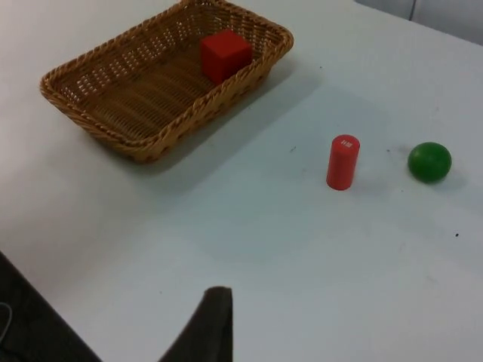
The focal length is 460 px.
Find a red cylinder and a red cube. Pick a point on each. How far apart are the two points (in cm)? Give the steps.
Red cylinder: at (343, 162), depth ≈ 48.1 cm
Red cube: at (226, 54), depth ≈ 58.0 cm
Offset across the image ≈ 19.0 cm
Depth offset = 58.0 - 48.1 = 9.9 cm
Total distance = √(offset across the image² + depth offset²) = √(19.0² + 9.9²) = 21.4 cm
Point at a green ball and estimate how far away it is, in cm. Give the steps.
Location: (429, 162)
Edge pixels: (414, 147), (444, 177)
Size in pixels = √((444 - 414)² + (177 - 147)²) = 42 px
Actual size ≈ 4.5 cm
Distance from the camera = focal length · actual size / size in pixels = 460 · 4.5 / 42 = 49.3 cm
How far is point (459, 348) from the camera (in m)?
0.39
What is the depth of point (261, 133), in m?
0.58
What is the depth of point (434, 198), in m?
0.50
